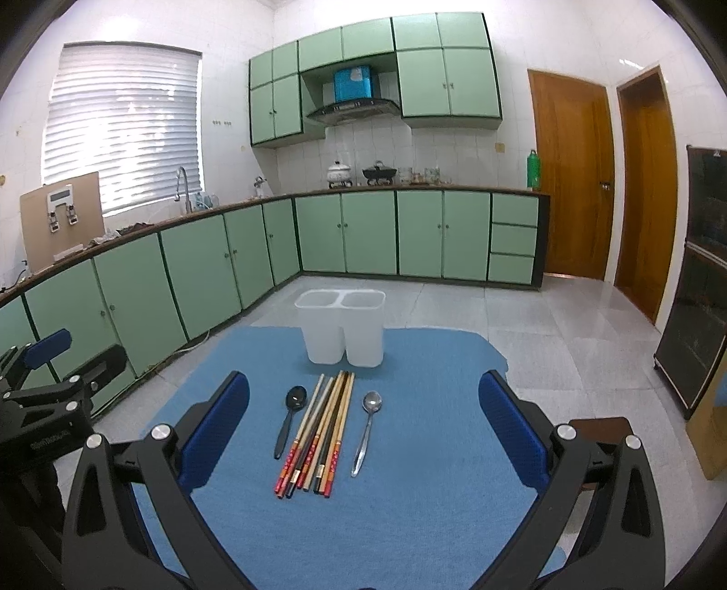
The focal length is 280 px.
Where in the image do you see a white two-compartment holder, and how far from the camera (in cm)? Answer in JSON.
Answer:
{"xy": [341, 334], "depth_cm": 47.8}

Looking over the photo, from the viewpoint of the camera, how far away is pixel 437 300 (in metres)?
1.89

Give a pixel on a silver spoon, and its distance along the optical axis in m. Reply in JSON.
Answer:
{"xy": [366, 429], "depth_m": 0.353}

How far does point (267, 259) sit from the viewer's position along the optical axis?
2.05 meters

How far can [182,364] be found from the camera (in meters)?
1.29

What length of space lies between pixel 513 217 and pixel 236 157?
7.957ft

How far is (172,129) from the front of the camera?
4.769ft

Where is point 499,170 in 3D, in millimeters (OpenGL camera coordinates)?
(1183, 1113, -2075)

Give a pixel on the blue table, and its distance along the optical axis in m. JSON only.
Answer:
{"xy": [409, 499], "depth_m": 0.248}

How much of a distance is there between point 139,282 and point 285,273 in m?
1.33

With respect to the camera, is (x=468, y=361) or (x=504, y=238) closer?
(x=468, y=361)

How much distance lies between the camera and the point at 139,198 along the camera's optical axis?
53.74 inches

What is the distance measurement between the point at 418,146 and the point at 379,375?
2.36 meters

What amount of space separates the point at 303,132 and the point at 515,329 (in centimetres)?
229.8

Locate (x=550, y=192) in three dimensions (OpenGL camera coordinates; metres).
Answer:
(1.663, 0.935, -1.966)

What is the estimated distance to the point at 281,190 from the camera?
112.30 inches

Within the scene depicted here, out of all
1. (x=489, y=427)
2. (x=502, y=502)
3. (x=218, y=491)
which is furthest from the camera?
(x=489, y=427)

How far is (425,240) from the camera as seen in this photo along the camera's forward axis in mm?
2070

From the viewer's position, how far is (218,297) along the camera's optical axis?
5.242 feet

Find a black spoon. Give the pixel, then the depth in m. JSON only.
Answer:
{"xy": [289, 420], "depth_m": 0.360}

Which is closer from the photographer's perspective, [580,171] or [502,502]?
[502,502]

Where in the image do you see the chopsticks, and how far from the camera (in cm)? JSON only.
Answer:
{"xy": [318, 434], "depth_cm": 33.6}
